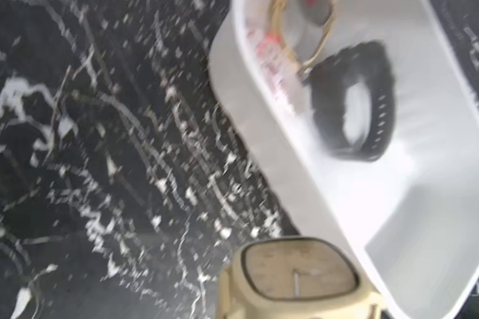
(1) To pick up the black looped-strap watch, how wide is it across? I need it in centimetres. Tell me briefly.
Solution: Edge to edge, the black looped-strap watch spans 6.3 cm.
